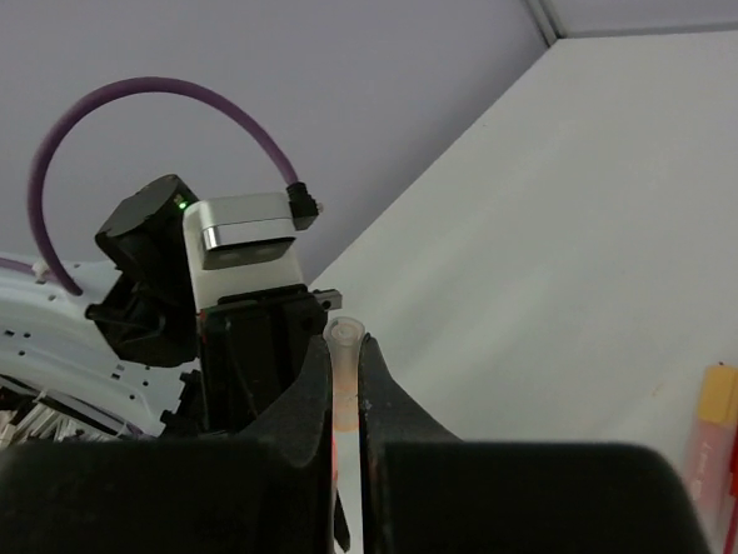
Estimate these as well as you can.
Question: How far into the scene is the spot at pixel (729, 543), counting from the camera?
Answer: around 29 centimetres

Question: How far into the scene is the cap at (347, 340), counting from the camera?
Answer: around 14 centimetres

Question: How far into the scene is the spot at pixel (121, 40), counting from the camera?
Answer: around 63 centimetres

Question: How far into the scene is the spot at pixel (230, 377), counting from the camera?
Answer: around 25 centimetres

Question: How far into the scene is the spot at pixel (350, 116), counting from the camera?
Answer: around 79 centimetres

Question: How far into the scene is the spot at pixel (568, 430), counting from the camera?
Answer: around 39 centimetres

